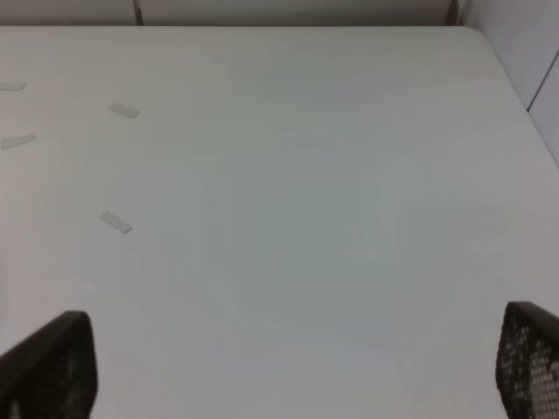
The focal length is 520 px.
> Find the depth of point (224, 212).
A: 459 mm
B: 255 mm
A
> Where along the depth axis is point (272, 407), counting from the camera?
A: 355 mm
B: 714 mm
A
> What's the depth of point (286, 305) in this frame?
A: 407 mm
B: 937 mm
C: 617 mm
A
> how far away is point (157, 252) from the camera in this shot
A: 896 mm
B: 426 mm
C: 1886 mm
B
> Which one is more in the foreground, point (148, 377) or point (239, 254)?
A: point (239, 254)
B: point (148, 377)
B
> Tell me how far into the scene point (77, 336) sits, measured from the camera.
A: 70 mm
B: 170 mm
C: 45 mm
D: 109 mm
D
